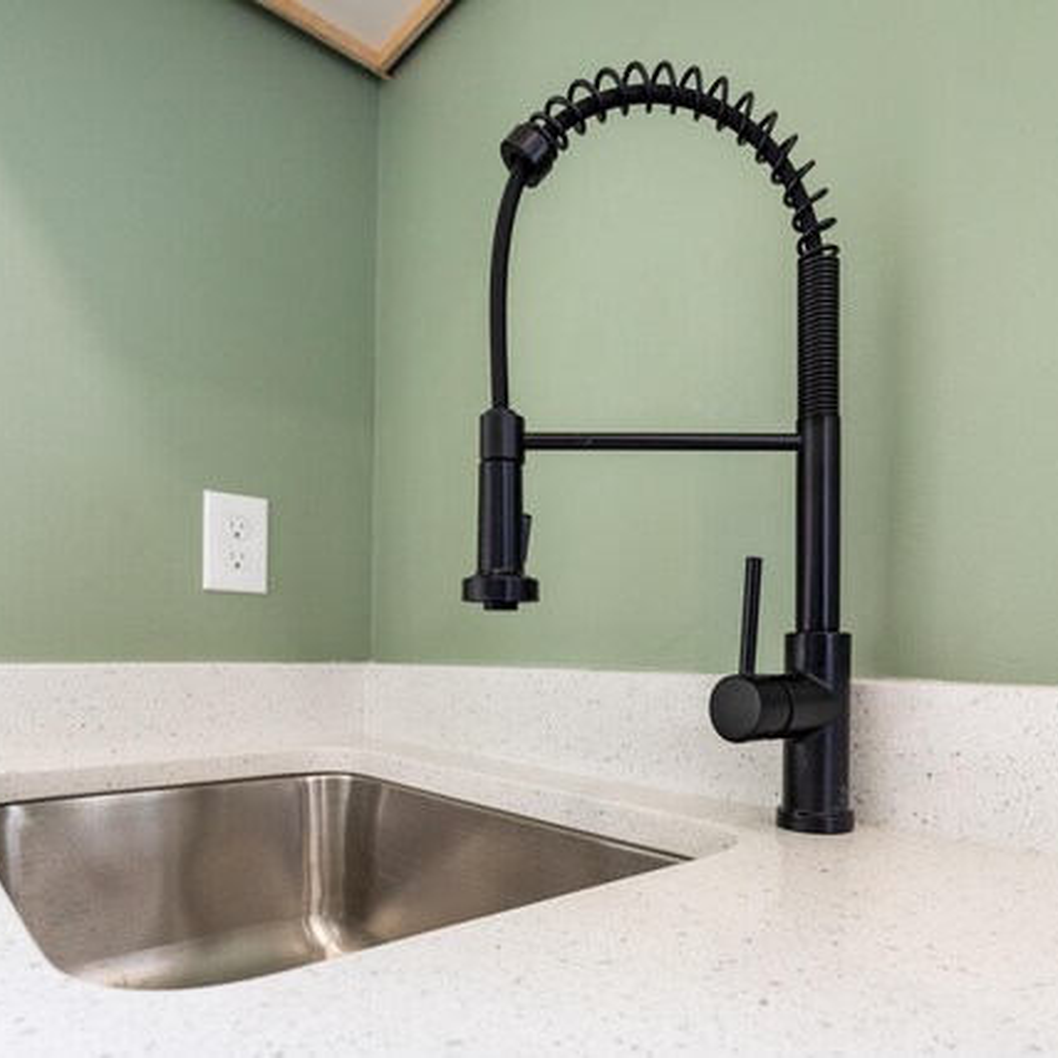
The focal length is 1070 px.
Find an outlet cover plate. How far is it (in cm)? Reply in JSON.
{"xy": [236, 543], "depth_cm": 113.4}
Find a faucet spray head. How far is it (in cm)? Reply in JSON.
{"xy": [501, 516], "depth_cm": 63.4}
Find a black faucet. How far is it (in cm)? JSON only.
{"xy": [811, 442], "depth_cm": 64.5}
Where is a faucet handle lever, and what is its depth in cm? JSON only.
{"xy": [749, 615], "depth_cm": 65.2}
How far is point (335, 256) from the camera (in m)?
1.253
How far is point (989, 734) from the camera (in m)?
0.618
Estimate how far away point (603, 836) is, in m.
0.740
